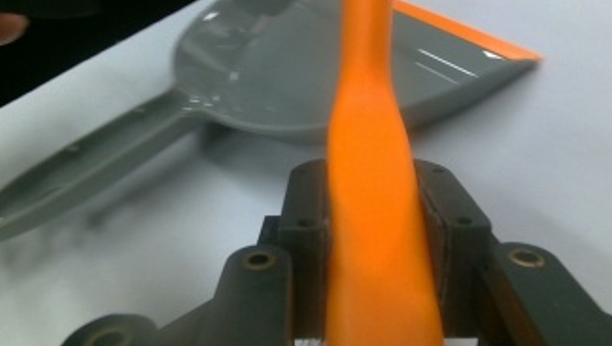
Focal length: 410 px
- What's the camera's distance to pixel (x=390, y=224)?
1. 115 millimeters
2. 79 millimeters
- 2. 79 millimeters
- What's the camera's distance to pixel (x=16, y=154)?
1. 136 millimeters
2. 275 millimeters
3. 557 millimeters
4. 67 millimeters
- 2. 275 millimeters
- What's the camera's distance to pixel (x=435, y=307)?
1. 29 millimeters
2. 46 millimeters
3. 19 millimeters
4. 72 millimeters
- 4. 72 millimeters
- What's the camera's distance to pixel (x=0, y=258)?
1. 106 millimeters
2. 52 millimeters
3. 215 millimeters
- 3. 215 millimeters
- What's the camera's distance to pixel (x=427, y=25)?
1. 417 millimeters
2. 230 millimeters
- 2. 230 millimeters
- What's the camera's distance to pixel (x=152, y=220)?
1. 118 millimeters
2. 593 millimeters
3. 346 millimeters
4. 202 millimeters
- 4. 202 millimeters
